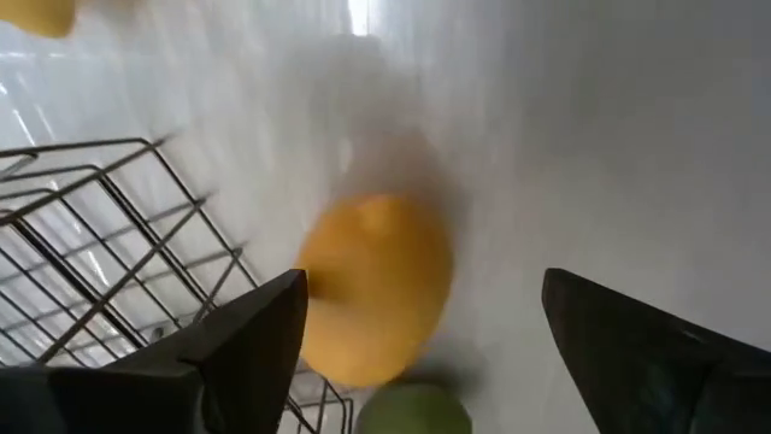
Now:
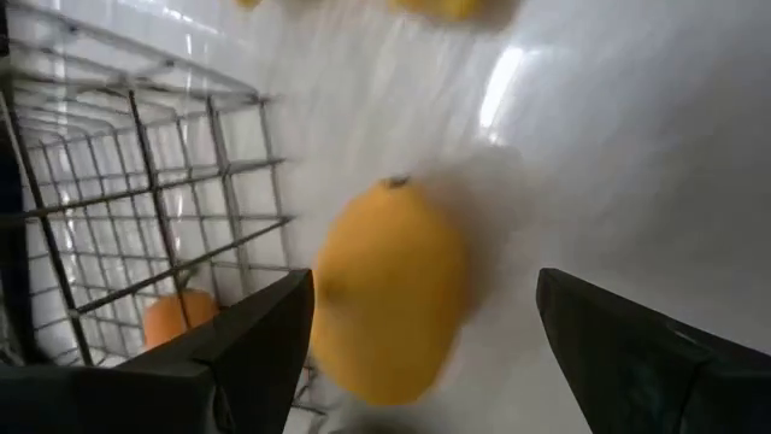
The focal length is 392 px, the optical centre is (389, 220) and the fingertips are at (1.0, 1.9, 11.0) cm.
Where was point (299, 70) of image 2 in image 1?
[173, 101]
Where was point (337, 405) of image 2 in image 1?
[357, 387]
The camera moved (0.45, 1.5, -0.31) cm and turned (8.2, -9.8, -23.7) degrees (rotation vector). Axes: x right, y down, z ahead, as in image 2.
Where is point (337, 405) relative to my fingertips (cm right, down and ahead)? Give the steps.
In image 1: (357, 387)
Lens distortion: small
Without the rotation = (357, 387) rotated by (-8.2, 9.8, 23.7) degrees = (342, 438)
Shift in y = 438 − 405 = 33 px
Pixels from centre = 438 − 220 = 218 px
Depth = (focal length × move down − pixels from centre × move ahead) / shift = (392 × 1.5 − 218 × (-0.31)) / 33 = (588 − (-67.58)) / 33 = 655.58 / 33 = 19.9 cm
Right of the camera = (x − centre x) × depth / focal length = (337 − 389) × 19.9 / 392 = -2.6 cm
Down from the camera = (y − centre y) × depth / focal length = (405 − 220) × 19.9 / 392 = 9.4 cm
Offset = (right, down, depth) − fingertips = (-2.6, 9.4, 19.9) − (1.0, 1.9, 11.0) = (-3.6, 7.5, 8.9) cm
Is that point where the fingertips would close? no
